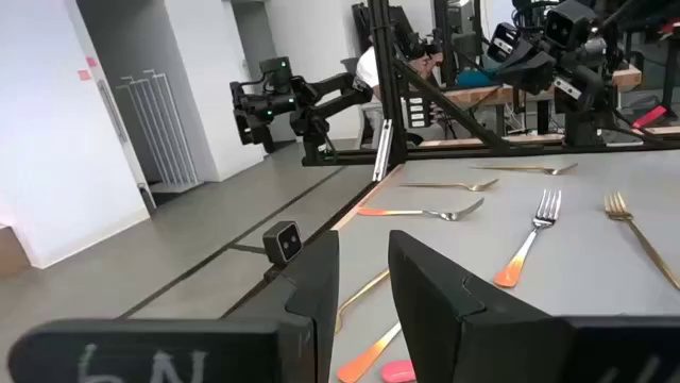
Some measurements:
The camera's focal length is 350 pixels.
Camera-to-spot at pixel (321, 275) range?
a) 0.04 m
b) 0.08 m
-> b
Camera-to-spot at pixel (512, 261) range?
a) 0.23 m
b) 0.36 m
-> b
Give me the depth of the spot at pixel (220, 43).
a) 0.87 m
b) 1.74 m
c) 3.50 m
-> c
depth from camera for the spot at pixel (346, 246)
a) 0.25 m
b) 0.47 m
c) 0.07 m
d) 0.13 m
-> b
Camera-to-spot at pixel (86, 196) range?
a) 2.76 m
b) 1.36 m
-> a
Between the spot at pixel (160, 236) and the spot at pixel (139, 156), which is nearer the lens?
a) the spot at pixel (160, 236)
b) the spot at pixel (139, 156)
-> a
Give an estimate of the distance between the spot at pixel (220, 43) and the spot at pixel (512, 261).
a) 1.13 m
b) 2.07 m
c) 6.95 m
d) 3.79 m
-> d
